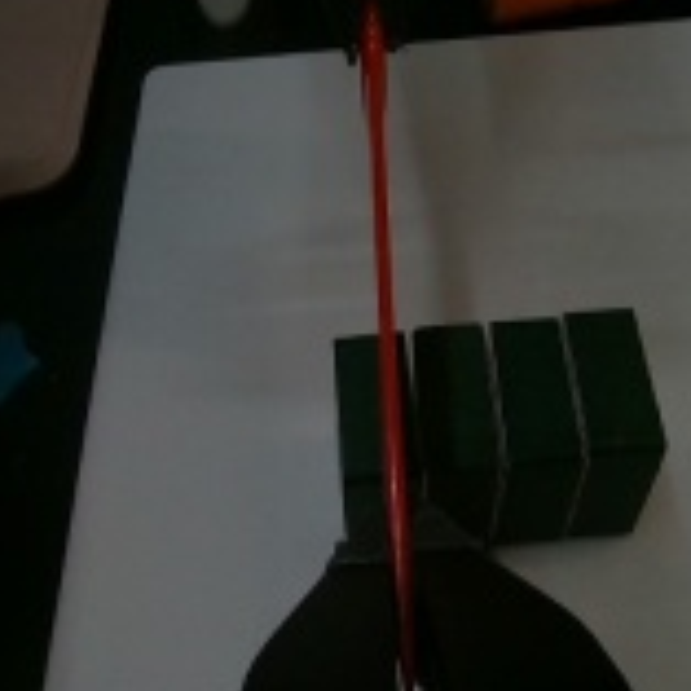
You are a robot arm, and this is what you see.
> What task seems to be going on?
Lining up or picking up blocks
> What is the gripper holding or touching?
Possibly a dark green block
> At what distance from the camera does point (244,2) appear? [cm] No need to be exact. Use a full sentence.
The distance from the camera to point (244,2) is 34cm.
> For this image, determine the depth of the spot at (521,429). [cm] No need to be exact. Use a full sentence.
The spot at (521,429) is at a depth of 17cm.
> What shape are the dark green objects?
They are rectangular blocks.
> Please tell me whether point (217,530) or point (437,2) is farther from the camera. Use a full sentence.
Ranking point (217,530) and point (437,2) by depth, the farther comes out as point (437,2).
